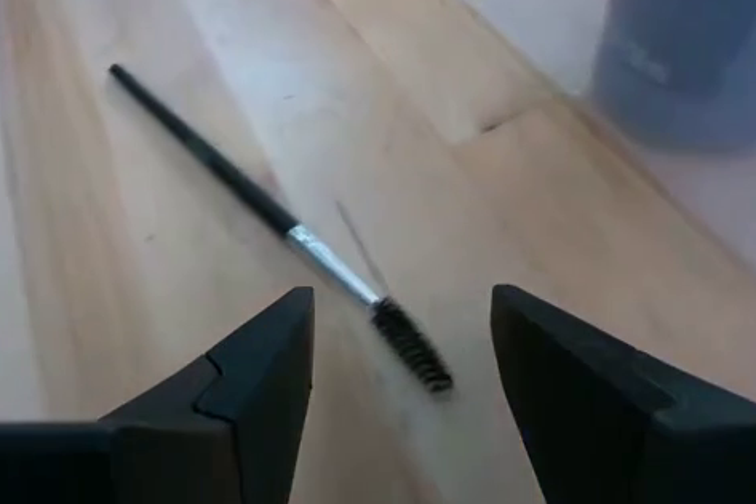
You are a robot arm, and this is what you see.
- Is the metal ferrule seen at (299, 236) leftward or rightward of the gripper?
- Left.
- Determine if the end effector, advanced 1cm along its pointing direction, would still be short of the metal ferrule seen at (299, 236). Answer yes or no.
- Yes.
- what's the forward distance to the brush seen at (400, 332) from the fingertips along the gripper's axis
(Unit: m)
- 0.006m.
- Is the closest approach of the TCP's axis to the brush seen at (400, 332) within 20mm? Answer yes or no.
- Yes.
